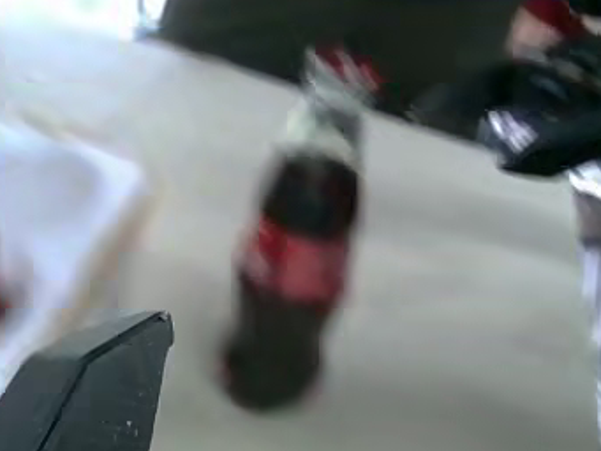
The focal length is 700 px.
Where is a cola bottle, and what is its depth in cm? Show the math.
Position in the image: (295, 254)
Edge pixels: (256, 222), (352, 239)
Apparent span = √((352 - 256)² + (239 - 222)²) = 97 px
True span ≈ 4.2 cm
Distance = focal length · true span / apparent span = 700 · 4.2 / 97 = 30.3 cm
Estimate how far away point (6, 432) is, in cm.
6.5
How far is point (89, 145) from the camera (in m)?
0.323
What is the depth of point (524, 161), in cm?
34.1
